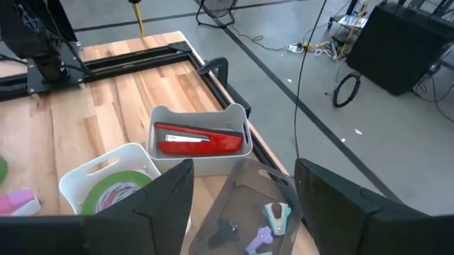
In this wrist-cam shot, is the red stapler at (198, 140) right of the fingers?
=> No.
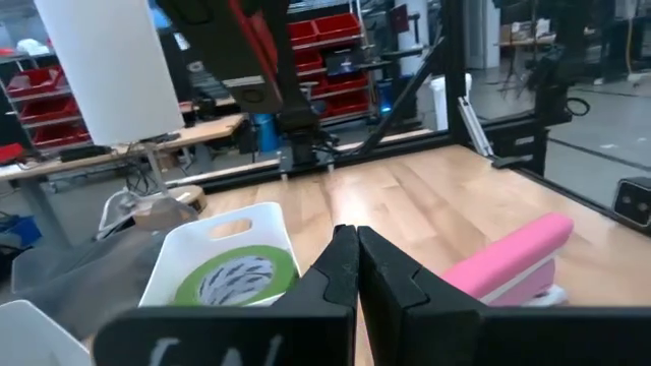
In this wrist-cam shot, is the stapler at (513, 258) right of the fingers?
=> Yes.
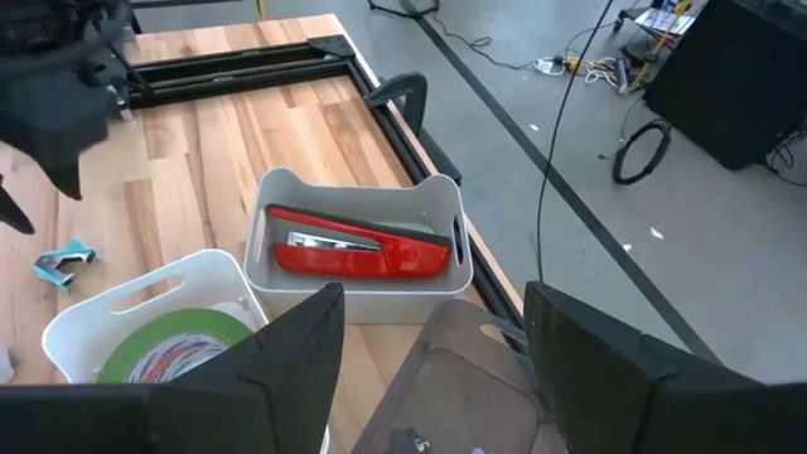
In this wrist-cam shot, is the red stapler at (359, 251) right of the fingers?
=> No.
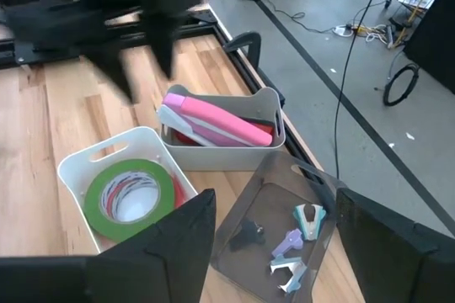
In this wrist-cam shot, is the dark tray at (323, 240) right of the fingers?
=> Yes.
